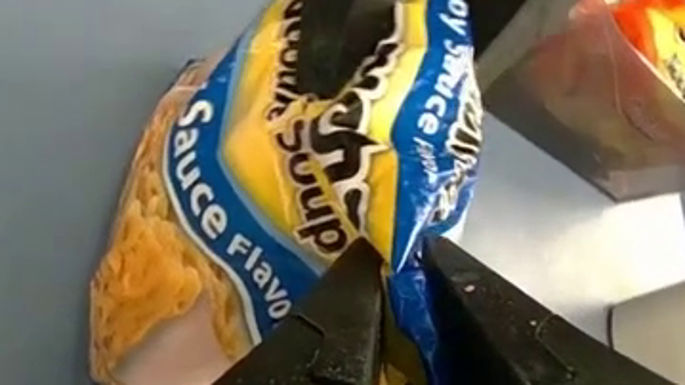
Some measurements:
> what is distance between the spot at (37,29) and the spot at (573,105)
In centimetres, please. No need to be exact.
25 cm
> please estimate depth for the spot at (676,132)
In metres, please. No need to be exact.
0.33 m
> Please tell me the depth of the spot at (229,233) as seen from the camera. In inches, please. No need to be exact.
5 in
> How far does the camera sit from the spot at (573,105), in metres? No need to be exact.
0.32 m
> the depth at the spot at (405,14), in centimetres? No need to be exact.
11 cm
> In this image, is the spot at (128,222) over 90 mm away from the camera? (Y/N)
Y
